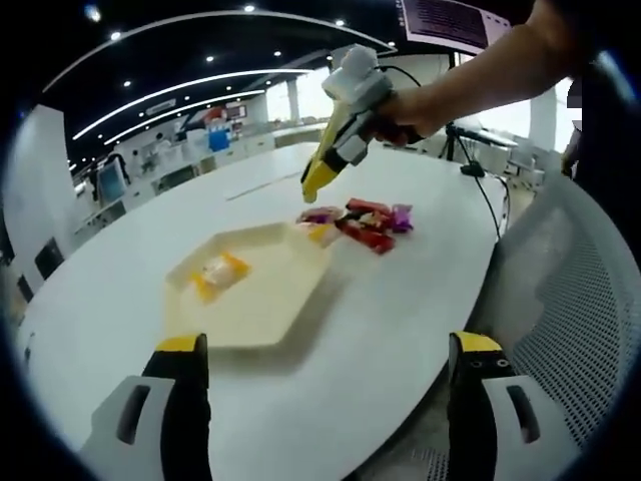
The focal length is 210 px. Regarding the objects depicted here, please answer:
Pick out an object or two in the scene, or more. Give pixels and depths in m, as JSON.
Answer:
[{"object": "container", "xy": [261, 316], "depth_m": 0.206}]

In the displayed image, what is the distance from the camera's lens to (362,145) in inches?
9.00

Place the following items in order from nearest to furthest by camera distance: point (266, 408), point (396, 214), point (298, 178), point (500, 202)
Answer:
point (266, 408) → point (396, 214) → point (500, 202) → point (298, 178)

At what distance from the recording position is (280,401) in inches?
5.29

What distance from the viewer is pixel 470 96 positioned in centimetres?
16.6

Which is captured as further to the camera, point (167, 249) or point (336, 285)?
point (167, 249)

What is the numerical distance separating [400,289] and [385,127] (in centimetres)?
19.3

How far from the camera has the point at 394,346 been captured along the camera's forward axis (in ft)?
0.56

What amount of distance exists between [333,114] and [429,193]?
0.31 meters

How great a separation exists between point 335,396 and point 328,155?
0.25m

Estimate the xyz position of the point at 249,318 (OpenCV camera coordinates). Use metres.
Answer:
(-0.082, 0.078, 0.204)

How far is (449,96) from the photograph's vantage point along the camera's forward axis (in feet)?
0.59

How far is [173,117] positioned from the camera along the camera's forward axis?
421.0cm

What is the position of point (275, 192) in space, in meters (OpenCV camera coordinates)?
(-0.134, -0.133, 0.523)

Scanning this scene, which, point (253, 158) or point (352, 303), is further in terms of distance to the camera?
point (253, 158)

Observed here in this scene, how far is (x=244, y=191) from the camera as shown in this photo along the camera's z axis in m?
0.56

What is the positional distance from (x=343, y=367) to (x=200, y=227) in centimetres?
41.1

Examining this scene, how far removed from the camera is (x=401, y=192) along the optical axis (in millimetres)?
452
